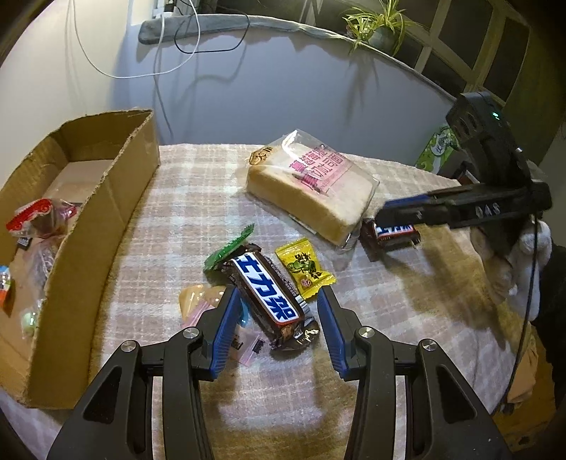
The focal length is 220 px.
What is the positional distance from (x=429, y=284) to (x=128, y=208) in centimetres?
29.5

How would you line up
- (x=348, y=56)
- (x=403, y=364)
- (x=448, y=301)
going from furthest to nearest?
(x=348, y=56)
(x=448, y=301)
(x=403, y=364)

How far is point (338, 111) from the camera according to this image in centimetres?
61.3

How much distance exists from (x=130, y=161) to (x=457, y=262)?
0.374 m

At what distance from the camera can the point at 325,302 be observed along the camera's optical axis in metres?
0.100

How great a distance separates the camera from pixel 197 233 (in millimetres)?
167

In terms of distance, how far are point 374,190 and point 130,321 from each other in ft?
0.760

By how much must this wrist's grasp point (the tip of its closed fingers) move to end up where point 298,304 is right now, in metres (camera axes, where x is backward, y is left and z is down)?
(-0.003, -0.012, 0.009)

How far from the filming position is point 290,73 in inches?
19.50

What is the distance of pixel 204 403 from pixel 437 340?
0.196 metres

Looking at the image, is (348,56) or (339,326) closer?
(339,326)

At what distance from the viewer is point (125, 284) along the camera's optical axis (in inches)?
4.99

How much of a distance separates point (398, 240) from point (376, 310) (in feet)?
0.232

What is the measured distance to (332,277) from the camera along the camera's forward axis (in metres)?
0.153

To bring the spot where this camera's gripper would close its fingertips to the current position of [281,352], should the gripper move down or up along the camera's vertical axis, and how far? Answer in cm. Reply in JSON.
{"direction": "down", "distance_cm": 4.1}

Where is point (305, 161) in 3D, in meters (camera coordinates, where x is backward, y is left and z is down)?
(-0.181, -0.023, -0.064)

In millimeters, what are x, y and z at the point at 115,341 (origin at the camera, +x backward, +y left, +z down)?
(-101, 108, 71)

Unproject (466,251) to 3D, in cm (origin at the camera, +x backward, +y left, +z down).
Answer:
(-23.3, -27.8, 2.3)

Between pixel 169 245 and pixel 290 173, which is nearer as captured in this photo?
pixel 169 245

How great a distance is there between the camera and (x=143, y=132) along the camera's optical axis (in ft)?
0.475

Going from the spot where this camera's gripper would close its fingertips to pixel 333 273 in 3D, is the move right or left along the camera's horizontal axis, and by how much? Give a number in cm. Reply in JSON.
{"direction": "right", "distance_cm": 4.4}

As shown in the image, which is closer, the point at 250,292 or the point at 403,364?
the point at 403,364

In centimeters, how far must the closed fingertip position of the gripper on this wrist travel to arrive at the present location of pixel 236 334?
4.0

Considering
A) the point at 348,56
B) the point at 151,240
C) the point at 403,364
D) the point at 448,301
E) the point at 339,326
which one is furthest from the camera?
the point at 348,56

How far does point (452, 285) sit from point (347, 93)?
0.628m

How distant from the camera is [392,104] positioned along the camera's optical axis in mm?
592

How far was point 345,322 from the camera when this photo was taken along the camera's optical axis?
0.083 meters
